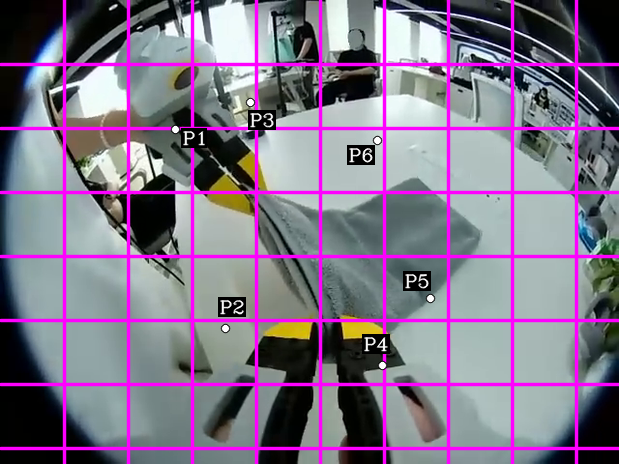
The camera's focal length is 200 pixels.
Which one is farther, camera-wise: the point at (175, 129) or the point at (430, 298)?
The point at (430, 298).
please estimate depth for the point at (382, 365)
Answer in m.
0.060 m.
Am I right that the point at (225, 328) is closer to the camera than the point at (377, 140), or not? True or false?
True.
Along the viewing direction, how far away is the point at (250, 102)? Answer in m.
2.706 m.
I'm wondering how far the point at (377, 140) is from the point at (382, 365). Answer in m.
0.545 m.
